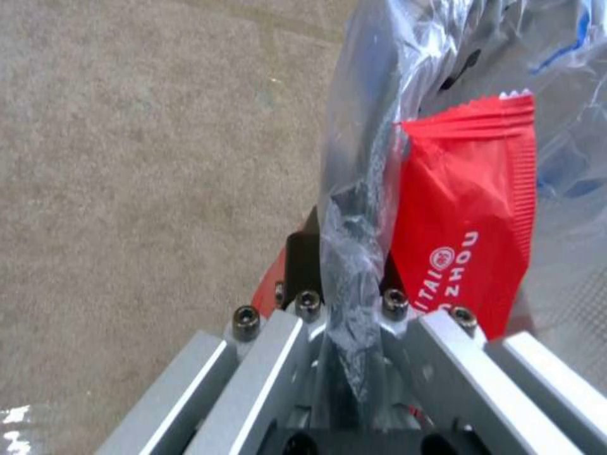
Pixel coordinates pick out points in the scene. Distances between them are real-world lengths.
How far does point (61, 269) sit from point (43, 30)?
0.346 metres

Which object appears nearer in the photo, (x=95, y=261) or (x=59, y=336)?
(x=59, y=336)

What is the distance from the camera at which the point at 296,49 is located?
76.6 cm

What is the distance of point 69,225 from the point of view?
0.432 meters

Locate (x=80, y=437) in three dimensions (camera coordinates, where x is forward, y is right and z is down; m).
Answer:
(0.355, -0.261, 0.185)

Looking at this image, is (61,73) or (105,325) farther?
(61,73)

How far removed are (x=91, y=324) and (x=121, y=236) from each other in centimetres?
10.1

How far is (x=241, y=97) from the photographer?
0.644 m

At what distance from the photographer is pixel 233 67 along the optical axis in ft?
2.183

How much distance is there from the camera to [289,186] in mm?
605

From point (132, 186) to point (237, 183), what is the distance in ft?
0.556

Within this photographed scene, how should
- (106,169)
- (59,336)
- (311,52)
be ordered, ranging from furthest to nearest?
(311,52) → (106,169) → (59,336)

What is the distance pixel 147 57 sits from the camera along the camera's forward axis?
1.938 ft

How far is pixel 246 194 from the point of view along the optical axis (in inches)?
22.13

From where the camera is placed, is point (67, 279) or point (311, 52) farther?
point (311, 52)

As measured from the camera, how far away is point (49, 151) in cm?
45.7

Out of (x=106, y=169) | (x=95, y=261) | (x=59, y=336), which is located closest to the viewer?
(x=59, y=336)

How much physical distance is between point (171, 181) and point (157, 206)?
1.72 inches

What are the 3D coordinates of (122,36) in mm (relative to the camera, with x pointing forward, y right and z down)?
(586, -349, -274)

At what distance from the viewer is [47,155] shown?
455mm

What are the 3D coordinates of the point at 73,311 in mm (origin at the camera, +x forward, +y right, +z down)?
(397, -300, 82)
